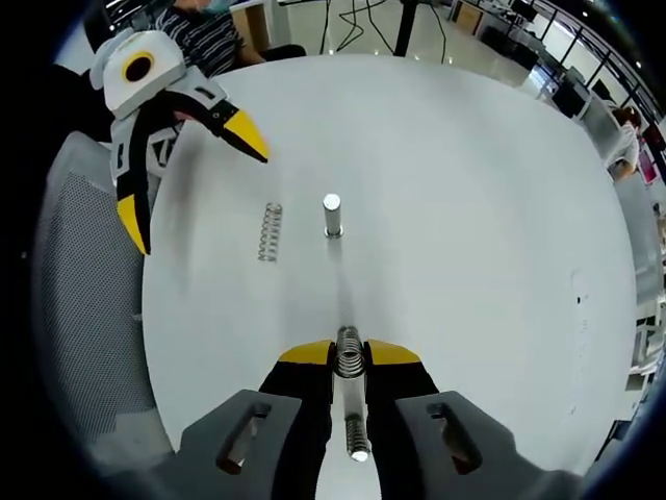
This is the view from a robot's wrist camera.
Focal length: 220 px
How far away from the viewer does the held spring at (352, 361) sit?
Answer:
4.0 in
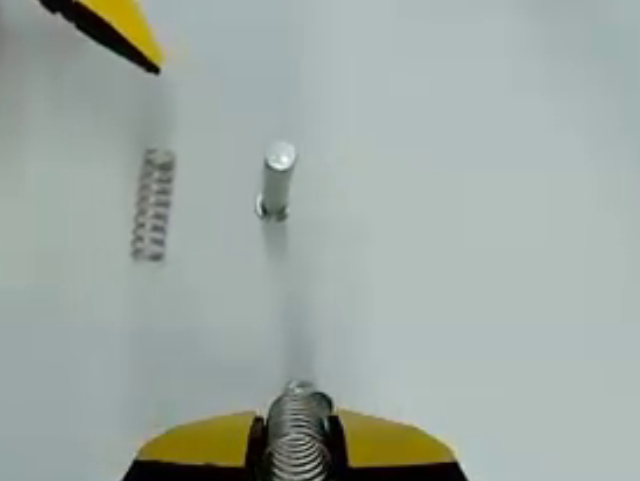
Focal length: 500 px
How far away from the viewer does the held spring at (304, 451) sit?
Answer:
4.3 in
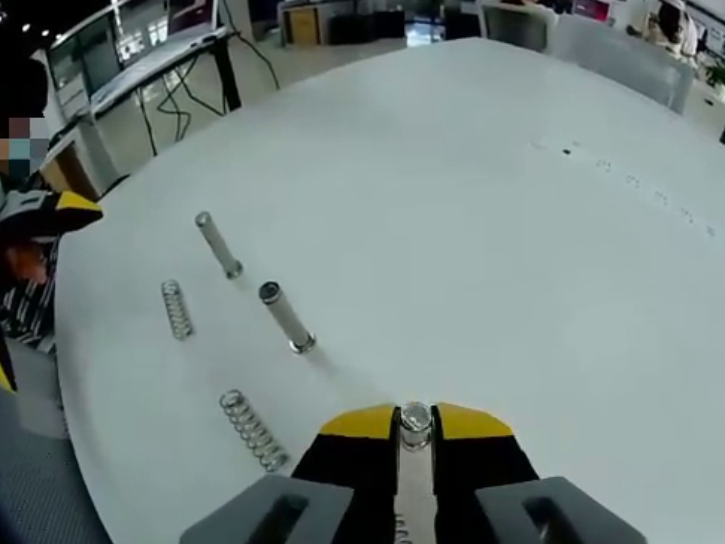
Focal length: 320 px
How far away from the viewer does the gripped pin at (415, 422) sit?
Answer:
4.3 in
